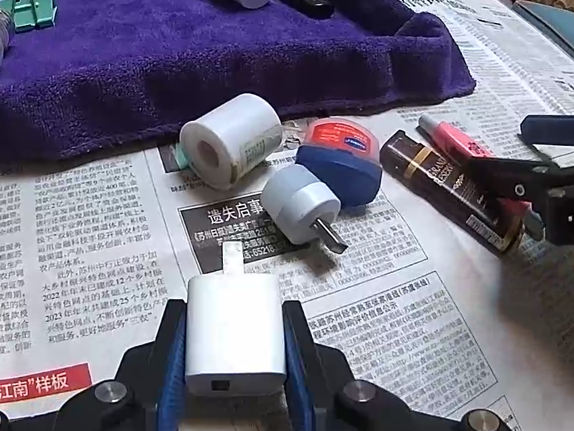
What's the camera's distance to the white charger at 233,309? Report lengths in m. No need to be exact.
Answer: 0.10 m
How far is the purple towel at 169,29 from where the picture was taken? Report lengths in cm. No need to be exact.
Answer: 24 cm
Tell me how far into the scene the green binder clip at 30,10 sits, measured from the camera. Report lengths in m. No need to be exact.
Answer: 0.24 m
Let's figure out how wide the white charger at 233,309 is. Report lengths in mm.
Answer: 24 mm
